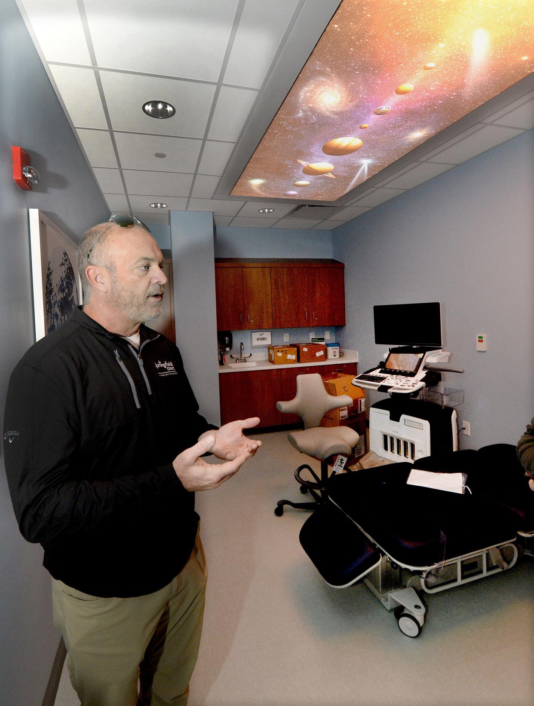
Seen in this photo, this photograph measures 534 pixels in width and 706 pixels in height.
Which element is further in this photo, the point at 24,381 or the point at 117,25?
the point at 117,25

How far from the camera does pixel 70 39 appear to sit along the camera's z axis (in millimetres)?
1634

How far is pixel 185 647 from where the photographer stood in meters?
1.24

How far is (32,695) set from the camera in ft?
4.31

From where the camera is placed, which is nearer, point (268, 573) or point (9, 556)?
point (9, 556)

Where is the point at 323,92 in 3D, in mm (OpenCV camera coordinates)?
(337, -1543, 2098)

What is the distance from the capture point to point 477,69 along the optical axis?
193cm

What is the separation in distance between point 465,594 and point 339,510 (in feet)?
2.63

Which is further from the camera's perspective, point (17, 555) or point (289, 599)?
point (289, 599)

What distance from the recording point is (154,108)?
7.06ft

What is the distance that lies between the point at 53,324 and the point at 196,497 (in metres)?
2.16

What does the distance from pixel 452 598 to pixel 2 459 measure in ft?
7.53

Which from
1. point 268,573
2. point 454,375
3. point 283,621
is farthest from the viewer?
point 454,375

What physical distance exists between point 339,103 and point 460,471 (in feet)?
7.91

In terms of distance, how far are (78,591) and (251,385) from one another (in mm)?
3791

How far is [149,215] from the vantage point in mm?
4371

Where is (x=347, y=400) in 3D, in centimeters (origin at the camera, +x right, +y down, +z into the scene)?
(78, 46, 344)

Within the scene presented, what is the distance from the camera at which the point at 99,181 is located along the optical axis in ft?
10.5

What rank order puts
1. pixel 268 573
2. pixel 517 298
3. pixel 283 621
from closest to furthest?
pixel 283 621, pixel 268 573, pixel 517 298

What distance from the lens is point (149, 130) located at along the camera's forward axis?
7.92 ft

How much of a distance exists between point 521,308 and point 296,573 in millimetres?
2528

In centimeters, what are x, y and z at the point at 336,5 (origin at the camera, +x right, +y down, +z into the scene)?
(29, -147, 150)

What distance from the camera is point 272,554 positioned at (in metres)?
2.41
